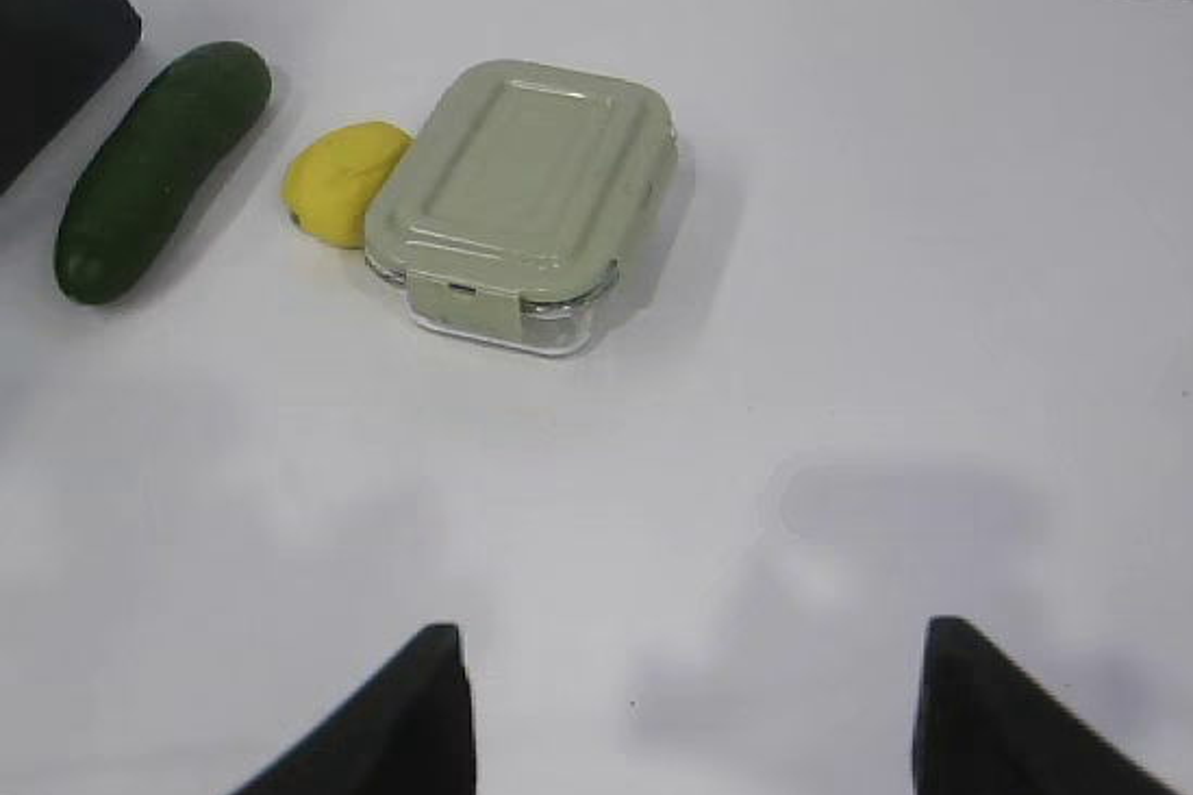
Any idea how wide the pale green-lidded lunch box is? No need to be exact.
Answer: 105 mm
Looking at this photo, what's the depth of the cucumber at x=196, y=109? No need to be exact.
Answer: 491 mm
